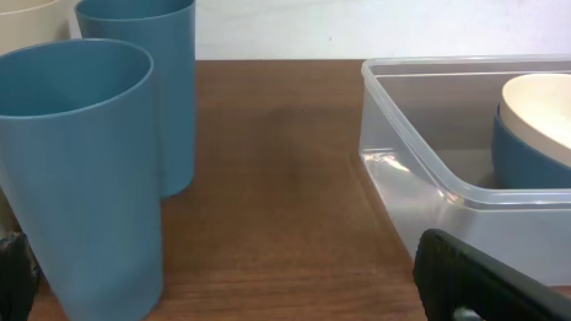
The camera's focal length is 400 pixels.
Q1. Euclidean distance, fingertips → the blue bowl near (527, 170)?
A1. 31.2 centimeters

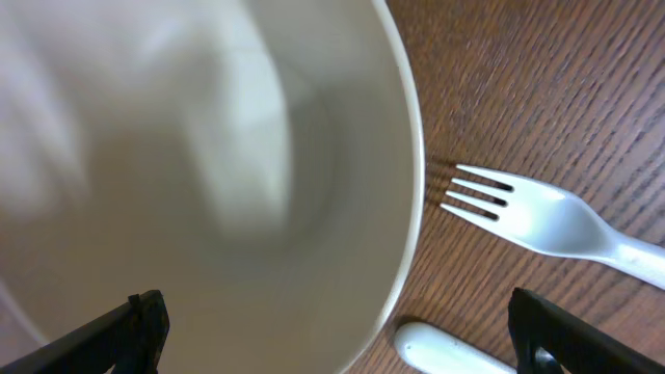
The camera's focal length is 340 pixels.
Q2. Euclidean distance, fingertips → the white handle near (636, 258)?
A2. 10.8 centimeters

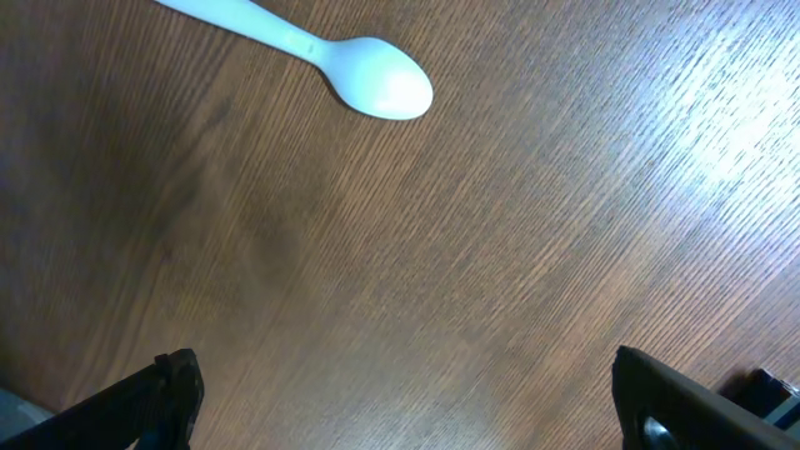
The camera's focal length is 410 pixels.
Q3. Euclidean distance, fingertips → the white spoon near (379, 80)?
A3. 14.0 centimeters

